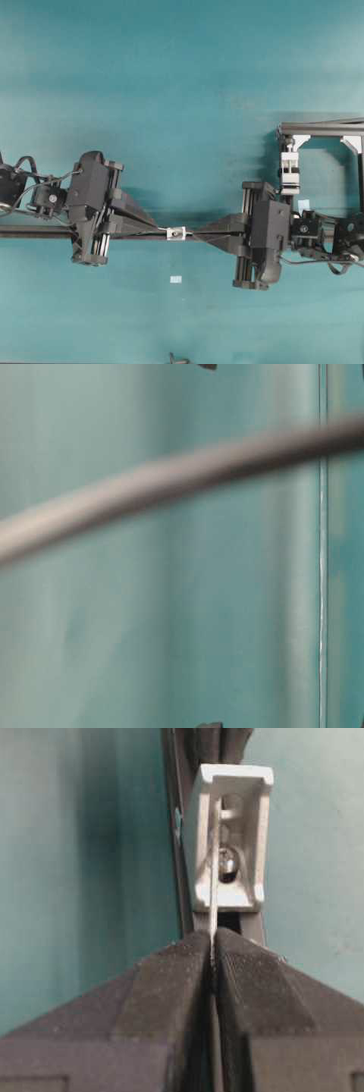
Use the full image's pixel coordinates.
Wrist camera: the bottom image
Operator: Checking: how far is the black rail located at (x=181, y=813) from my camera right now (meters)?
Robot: 0.193
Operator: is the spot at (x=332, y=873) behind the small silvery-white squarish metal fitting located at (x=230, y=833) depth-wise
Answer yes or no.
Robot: Yes.
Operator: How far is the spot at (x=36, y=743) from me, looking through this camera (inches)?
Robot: 9.6
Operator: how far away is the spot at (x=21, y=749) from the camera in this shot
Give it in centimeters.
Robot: 24.1
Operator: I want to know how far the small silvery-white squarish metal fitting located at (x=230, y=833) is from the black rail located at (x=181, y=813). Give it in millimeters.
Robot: 17
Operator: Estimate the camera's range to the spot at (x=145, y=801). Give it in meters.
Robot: 0.239
